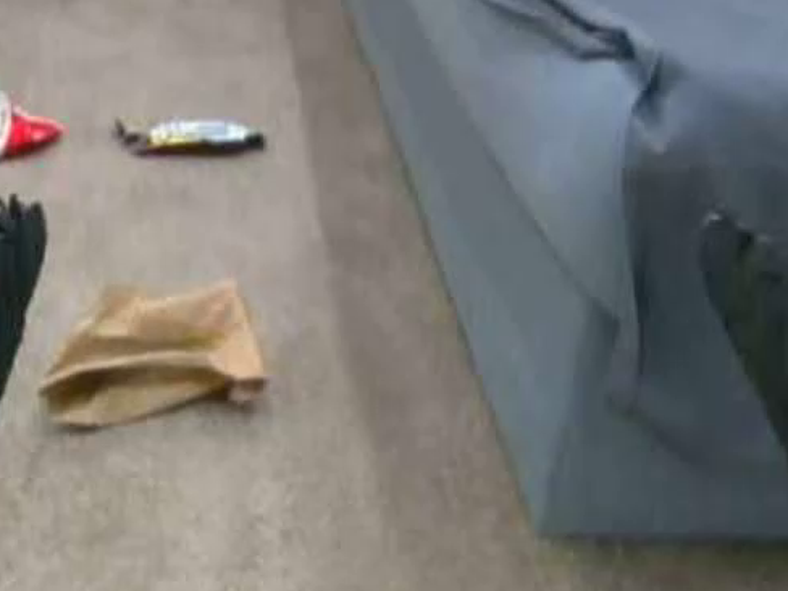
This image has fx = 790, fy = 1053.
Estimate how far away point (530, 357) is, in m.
0.629
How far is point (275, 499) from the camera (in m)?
0.634
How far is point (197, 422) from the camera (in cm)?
68.9
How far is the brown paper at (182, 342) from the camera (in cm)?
65.8
